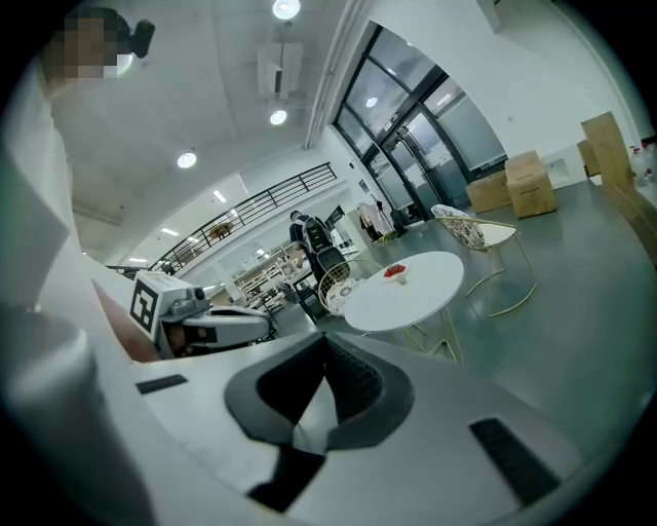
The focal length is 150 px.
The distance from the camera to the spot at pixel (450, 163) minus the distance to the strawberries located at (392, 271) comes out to 1.87 m.
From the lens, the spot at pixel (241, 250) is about 4.53 m away.
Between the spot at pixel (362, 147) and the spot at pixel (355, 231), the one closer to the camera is the spot at pixel (362, 147).
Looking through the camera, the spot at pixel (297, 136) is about 4.94 m away.
